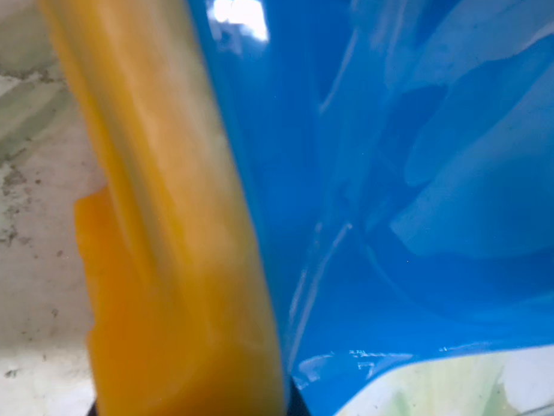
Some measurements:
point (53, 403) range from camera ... 11.9 cm
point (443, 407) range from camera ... 20.5 cm
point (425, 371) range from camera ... 19.1 cm
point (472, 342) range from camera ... 19.5 cm
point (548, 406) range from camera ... 24.0 cm
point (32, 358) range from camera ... 11.1 cm
